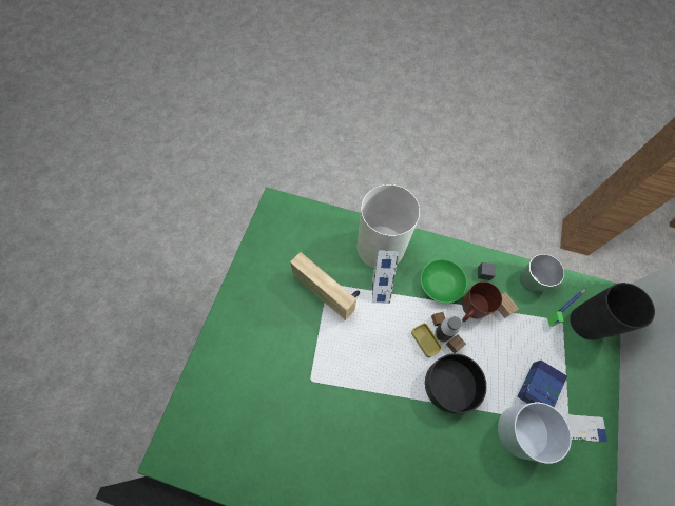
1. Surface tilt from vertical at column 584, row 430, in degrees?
90 degrees
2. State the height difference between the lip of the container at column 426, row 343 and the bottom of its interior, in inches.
0.7 inches
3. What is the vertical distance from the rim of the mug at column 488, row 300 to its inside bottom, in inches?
3.1 inches
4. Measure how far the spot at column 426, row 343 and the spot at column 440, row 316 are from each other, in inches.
3.0 inches
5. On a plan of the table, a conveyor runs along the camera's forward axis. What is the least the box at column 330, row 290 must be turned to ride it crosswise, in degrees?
41 degrees
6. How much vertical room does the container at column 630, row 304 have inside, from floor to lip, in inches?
6.4 inches
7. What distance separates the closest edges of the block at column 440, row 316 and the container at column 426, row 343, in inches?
0.7 inches
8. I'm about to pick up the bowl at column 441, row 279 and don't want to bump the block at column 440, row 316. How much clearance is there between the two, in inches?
0.9 inches
